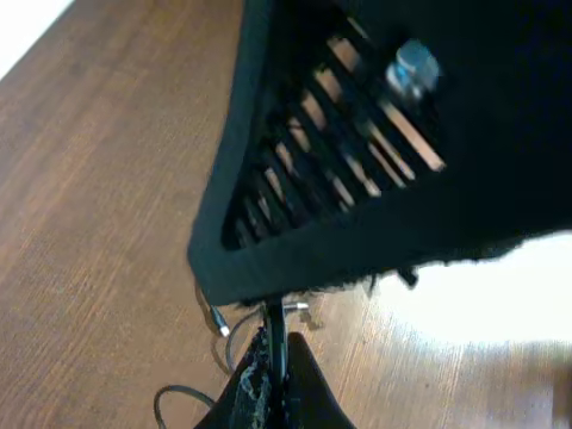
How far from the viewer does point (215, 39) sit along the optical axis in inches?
20.68

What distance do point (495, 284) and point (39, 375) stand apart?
46.9 cm

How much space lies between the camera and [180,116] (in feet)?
1.541

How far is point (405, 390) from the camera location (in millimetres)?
376

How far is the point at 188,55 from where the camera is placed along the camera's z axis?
509 millimetres

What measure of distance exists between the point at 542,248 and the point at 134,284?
0.464 m

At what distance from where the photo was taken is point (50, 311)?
14.42 inches

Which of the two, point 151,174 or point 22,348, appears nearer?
point 22,348

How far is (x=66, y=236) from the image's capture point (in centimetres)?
39.6

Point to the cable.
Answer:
(277, 319)

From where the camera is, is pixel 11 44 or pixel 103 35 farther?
pixel 103 35

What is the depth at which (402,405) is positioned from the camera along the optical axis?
37.1 centimetres

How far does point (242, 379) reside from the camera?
0.224 ft

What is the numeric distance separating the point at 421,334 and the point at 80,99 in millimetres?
472

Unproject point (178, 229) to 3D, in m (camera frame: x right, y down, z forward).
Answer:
(-0.115, 0.016, 0.413)

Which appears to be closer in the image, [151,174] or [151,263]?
[151,263]

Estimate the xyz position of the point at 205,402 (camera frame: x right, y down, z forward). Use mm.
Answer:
(-73, 171, 351)

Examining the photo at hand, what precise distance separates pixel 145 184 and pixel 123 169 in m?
0.032
